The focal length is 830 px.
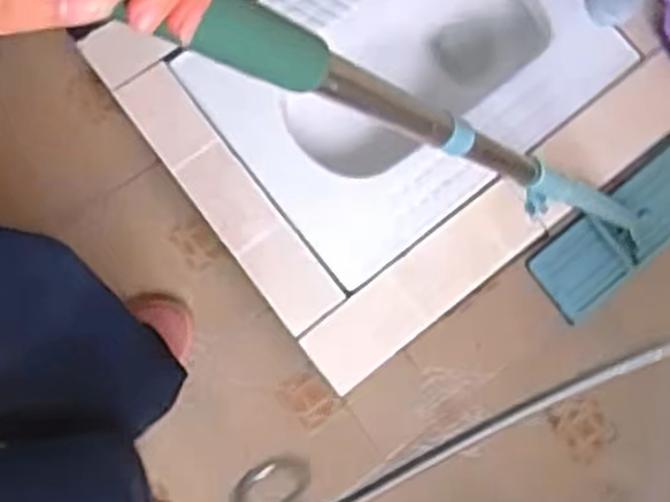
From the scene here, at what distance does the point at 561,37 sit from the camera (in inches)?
48.02

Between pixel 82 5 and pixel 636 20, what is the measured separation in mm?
1048

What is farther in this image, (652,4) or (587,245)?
(587,245)

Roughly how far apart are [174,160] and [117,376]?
30.2cm

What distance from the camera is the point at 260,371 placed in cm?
130.7

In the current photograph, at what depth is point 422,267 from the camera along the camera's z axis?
1142 millimetres

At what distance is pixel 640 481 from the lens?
4.248ft

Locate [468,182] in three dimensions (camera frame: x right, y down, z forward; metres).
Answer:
(0.188, -0.097, 1.154)

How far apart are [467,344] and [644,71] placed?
0.49 m

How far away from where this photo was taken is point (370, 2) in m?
1.22

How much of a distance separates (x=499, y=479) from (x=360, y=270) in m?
0.43

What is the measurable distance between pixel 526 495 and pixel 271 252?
56.2 cm

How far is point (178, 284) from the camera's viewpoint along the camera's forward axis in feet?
4.27

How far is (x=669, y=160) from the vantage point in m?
1.33

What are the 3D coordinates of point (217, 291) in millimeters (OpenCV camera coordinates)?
(-178, 60, 1297)

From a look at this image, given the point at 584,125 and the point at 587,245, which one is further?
the point at 587,245

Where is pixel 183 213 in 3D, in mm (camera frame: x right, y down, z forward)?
(-227, -59, 1268)

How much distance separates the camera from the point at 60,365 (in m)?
0.93

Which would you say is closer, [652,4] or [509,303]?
[652,4]

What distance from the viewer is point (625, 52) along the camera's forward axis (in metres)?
1.18

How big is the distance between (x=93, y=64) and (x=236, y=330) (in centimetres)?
44.8
